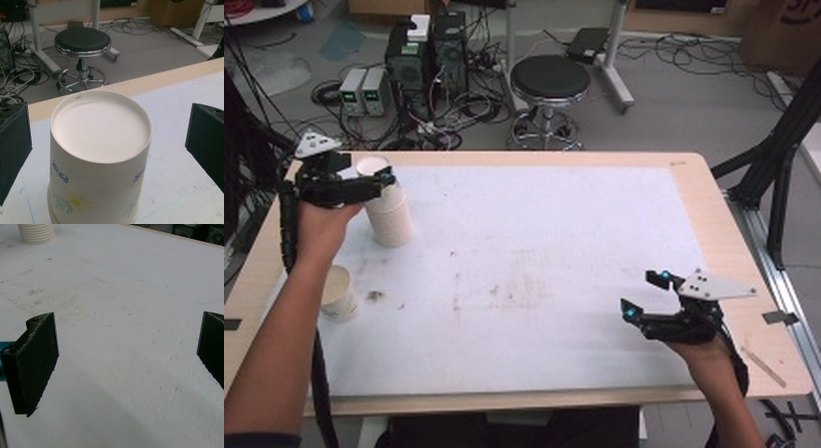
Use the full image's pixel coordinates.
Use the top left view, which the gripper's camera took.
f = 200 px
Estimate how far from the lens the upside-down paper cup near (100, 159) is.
0.090 m.
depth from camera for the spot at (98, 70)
1.655 m.
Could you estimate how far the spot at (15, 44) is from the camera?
1.752 m.
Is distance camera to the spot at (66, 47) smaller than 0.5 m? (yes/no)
No.
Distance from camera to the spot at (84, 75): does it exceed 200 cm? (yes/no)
No.
